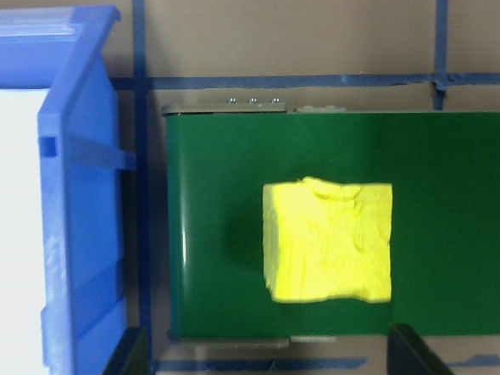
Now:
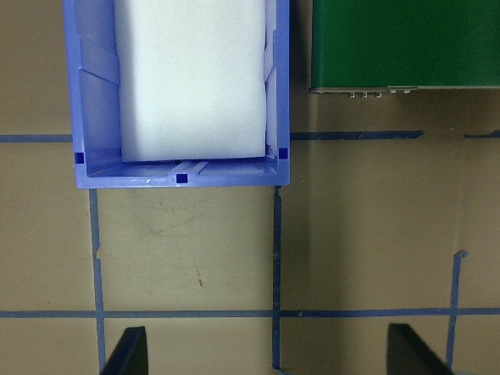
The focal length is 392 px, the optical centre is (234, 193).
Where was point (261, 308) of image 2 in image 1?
out of view
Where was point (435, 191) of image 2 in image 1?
out of view
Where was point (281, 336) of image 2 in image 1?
out of view
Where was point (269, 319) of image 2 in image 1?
out of view
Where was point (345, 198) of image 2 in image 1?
out of view
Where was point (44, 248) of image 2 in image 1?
out of view
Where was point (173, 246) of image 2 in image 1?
out of view
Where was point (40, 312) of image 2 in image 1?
out of view
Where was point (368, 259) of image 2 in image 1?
out of view
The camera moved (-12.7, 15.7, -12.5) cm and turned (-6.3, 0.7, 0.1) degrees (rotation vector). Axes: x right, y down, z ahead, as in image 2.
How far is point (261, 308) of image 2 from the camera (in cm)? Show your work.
In image 1: out of view, so can't triangulate
Depth by eye ≈ 52.8 cm
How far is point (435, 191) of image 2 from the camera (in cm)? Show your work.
In image 1: out of view, so can't triangulate
Depth by eye ≈ 49.7 cm
